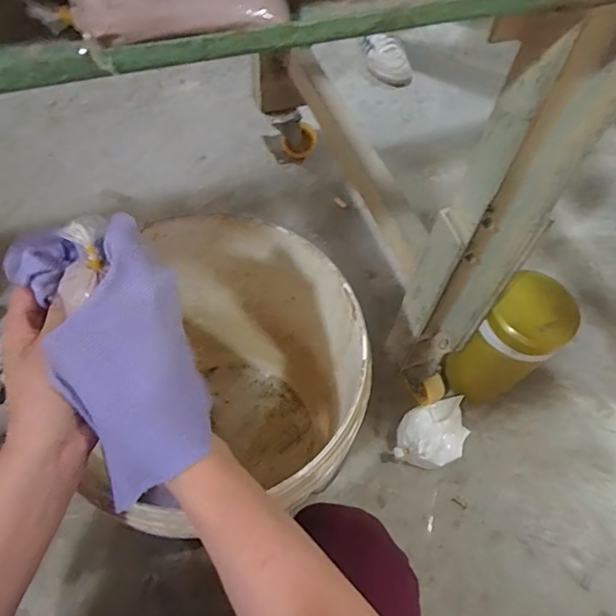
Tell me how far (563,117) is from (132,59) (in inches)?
15.02

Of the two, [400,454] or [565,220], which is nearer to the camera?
[400,454]

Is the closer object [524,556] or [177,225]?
[177,225]

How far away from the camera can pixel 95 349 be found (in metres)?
0.298

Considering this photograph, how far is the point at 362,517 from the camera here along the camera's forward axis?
0.466 m

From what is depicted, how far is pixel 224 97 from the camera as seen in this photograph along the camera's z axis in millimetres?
1135

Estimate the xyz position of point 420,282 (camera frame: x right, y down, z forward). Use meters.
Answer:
(0.134, -0.030, 0.589)

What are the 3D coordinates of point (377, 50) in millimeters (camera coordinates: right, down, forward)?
(176, -653, 1256)

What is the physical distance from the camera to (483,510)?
0.740m

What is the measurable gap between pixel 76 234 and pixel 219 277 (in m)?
0.332

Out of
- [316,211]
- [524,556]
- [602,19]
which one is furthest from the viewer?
[316,211]

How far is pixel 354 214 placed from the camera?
3.383 feet

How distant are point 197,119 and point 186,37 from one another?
3.070ft

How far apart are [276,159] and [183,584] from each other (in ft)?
2.667

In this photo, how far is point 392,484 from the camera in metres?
0.760

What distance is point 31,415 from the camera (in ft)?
0.991

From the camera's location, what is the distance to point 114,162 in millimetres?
1018

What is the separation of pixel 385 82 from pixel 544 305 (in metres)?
0.833

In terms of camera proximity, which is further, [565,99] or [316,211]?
[316,211]

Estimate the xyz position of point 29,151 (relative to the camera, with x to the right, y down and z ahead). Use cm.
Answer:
(-57.7, -32.4, 102.6)

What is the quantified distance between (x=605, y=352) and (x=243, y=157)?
81.1cm

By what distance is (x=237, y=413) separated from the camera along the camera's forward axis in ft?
2.557

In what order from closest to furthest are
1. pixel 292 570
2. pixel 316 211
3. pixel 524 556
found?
pixel 292 570 < pixel 524 556 < pixel 316 211
